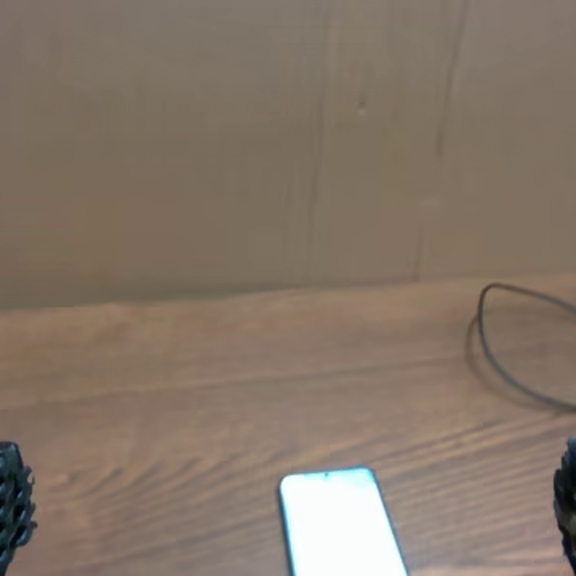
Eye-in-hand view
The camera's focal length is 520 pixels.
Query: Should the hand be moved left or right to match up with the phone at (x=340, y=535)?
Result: right
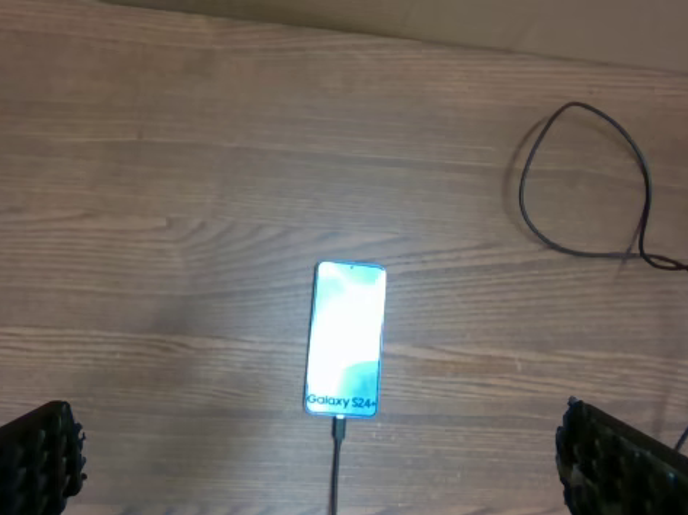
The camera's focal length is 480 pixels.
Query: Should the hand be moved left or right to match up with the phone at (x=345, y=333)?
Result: right
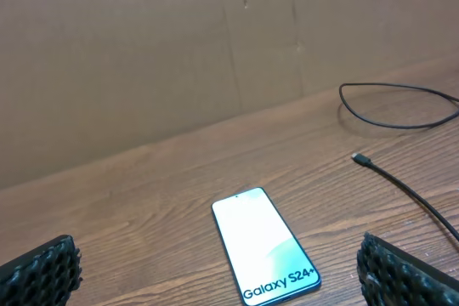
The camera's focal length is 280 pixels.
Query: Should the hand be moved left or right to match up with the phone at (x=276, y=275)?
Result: right
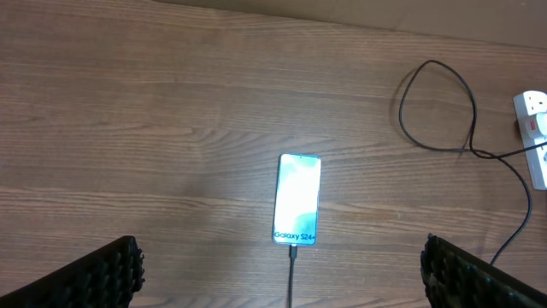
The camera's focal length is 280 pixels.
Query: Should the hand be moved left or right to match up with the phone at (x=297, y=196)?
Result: right
